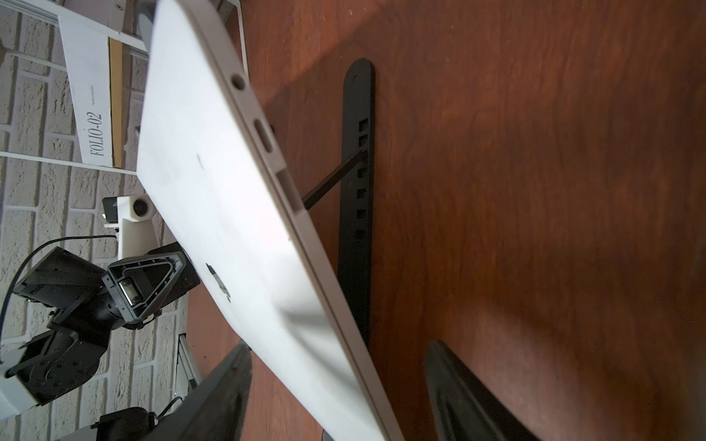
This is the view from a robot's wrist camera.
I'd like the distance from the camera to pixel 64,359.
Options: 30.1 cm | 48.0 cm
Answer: 30.1 cm
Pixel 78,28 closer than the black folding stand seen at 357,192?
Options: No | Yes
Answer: No
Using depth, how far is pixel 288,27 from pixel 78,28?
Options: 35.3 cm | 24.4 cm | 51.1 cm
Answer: 24.4 cm
